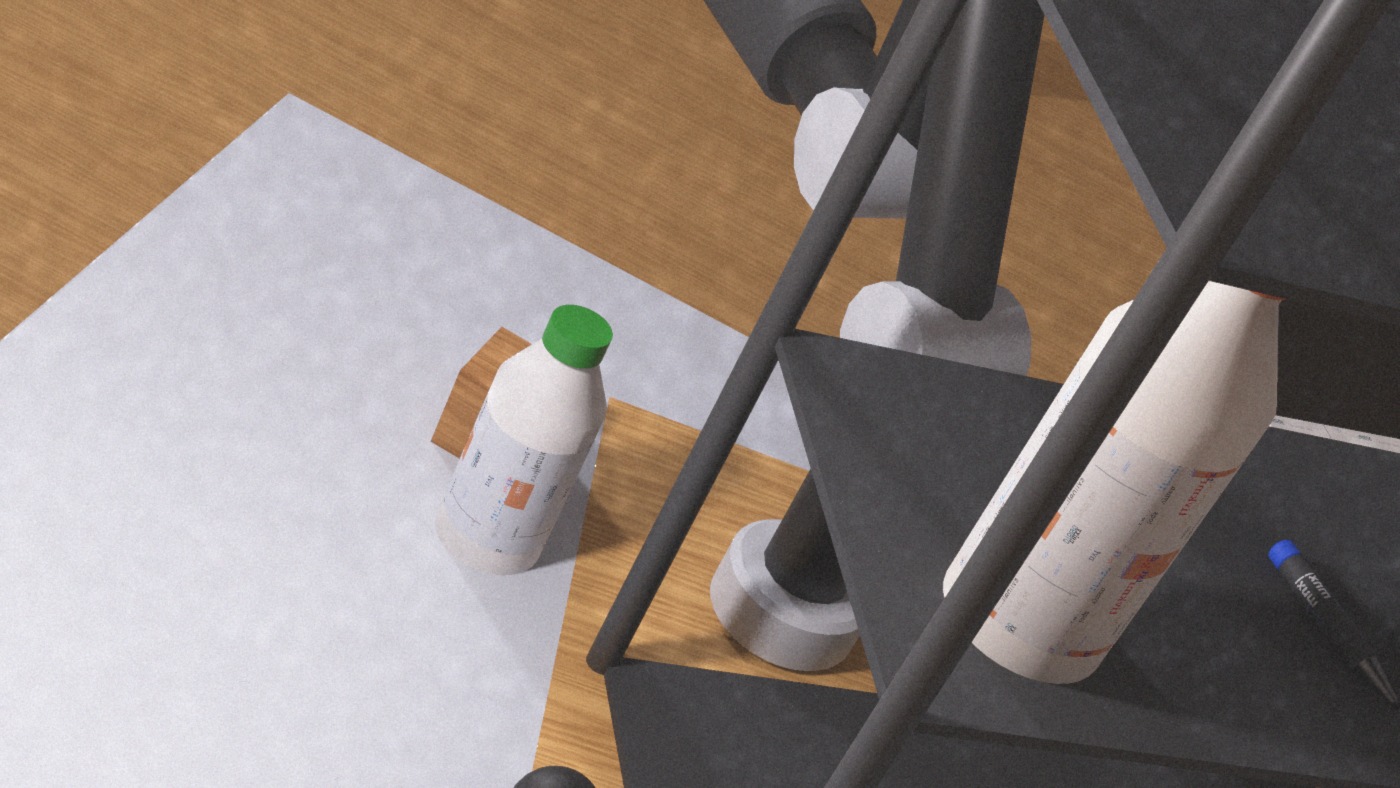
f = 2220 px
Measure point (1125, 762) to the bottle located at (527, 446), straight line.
approx. 36.0 cm
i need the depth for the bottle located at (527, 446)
approx. 103.1 cm
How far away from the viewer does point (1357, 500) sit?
approx. 101.0 cm
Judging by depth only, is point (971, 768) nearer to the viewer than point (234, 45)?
yep
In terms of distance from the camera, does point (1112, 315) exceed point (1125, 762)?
nope
